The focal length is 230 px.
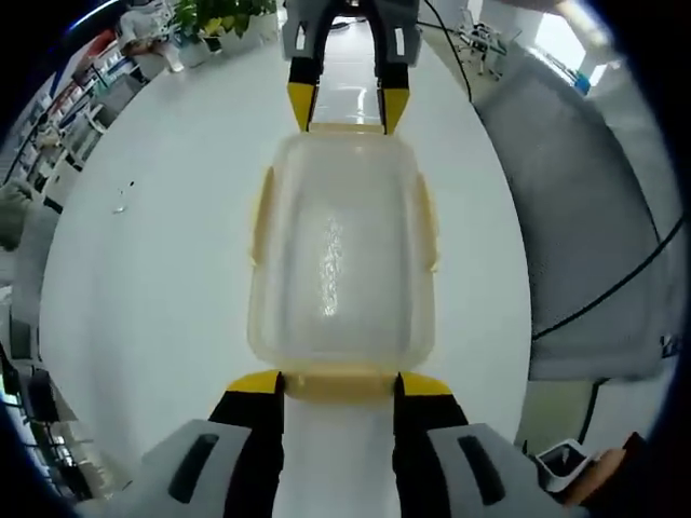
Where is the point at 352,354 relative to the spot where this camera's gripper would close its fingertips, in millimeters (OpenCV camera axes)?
(10, 15, 37)

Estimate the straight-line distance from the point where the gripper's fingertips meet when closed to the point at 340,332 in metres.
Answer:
0.04

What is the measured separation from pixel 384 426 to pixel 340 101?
15.79 inches

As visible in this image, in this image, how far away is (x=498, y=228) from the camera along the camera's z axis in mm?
210

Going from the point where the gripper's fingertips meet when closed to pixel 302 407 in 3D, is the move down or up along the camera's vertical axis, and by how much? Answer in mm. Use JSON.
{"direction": "down", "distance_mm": 70}

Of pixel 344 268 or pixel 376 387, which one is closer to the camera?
pixel 376 387

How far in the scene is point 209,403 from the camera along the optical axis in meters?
0.17

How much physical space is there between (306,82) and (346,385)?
8.04 inches

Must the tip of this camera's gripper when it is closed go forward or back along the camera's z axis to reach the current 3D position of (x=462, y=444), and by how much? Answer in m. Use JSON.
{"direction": "back", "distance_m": 0.079}

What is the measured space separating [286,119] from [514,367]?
413 millimetres

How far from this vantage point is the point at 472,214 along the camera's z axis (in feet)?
0.70

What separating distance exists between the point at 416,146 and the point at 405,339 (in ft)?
0.73

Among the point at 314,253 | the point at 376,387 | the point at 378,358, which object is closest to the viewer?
the point at 376,387

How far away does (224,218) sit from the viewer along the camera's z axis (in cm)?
22.1

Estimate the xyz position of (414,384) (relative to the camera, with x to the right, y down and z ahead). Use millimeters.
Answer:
(33, 54, 91)

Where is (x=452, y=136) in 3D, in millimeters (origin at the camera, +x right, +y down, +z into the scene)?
(152, -179, 251)

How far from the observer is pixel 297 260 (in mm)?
182

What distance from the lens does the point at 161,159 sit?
0.874 feet

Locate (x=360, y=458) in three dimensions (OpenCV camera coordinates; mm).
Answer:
(16, 171, 150)

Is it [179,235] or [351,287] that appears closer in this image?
[351,287]

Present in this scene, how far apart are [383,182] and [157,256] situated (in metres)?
0.27

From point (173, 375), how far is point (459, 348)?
0.29 metres

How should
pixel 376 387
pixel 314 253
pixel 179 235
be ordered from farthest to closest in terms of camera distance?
pixel 179 235, pixel 314 253, pixel 376 387

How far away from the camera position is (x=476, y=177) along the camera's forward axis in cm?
23.0

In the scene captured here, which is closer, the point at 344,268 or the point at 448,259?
the point at 344,268

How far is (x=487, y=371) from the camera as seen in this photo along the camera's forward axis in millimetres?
169

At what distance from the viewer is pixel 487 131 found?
0.926 feet
